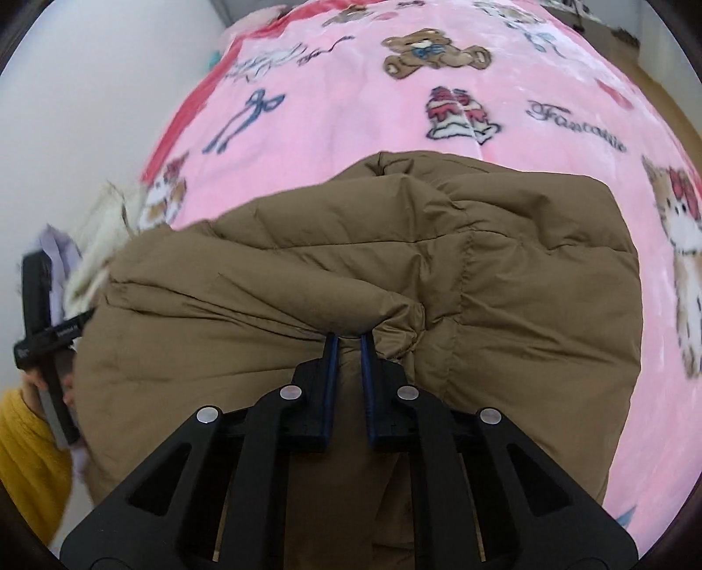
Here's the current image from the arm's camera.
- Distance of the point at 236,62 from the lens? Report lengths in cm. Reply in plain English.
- Seen from the camera, the point at 236,62 lies at a depth of 67 cm.
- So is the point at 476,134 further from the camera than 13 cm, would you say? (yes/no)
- yes
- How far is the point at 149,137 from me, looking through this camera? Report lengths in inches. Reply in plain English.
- The point at 149,137 has a depth from the camera of 28 in.
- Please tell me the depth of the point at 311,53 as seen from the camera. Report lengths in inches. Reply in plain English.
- The camera sees the point at 311,53 at a depth of 18 in.
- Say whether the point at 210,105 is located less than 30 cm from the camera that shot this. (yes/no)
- no
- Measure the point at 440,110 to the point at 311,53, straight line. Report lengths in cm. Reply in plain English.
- The point at 440,110 and the point at 311,53 are 44 cm apart.
